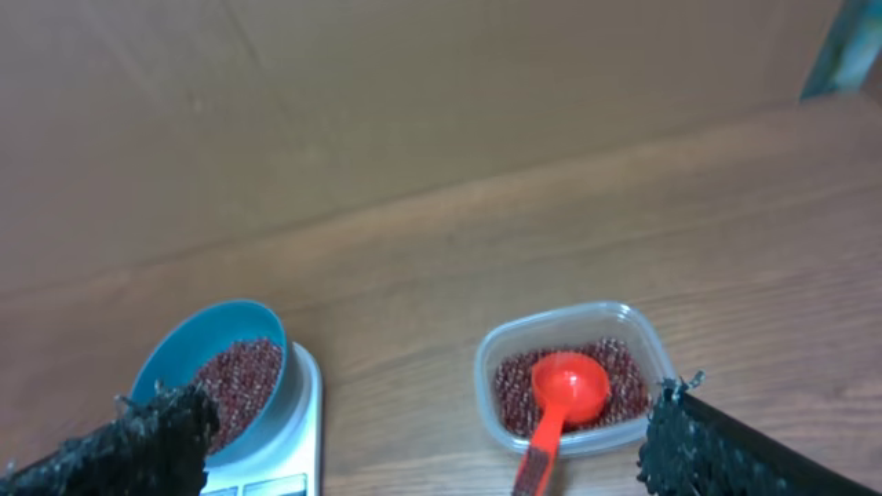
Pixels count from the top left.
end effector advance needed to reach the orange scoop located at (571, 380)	243 mm
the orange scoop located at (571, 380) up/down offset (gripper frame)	205 mm down
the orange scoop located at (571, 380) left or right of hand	right
